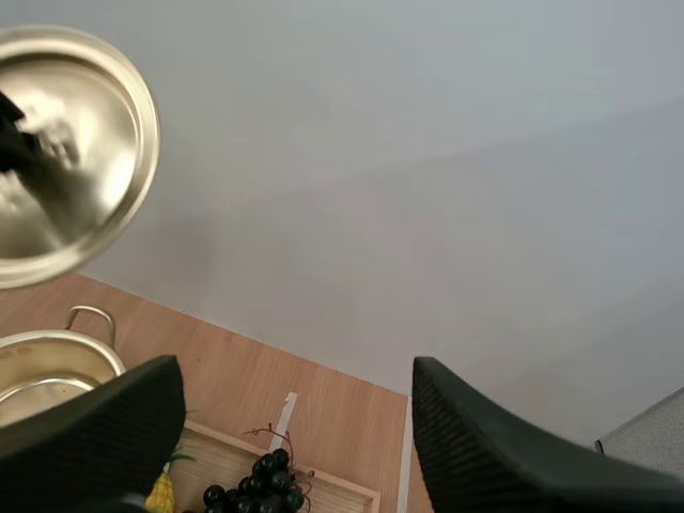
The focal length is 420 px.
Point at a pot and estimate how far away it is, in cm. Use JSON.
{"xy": [48, 366], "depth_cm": 45.4}
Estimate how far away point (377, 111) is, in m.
0.352
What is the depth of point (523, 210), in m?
0.381
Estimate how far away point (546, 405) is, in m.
0.551
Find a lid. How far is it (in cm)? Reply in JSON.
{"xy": [79, 123], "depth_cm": 25.4}
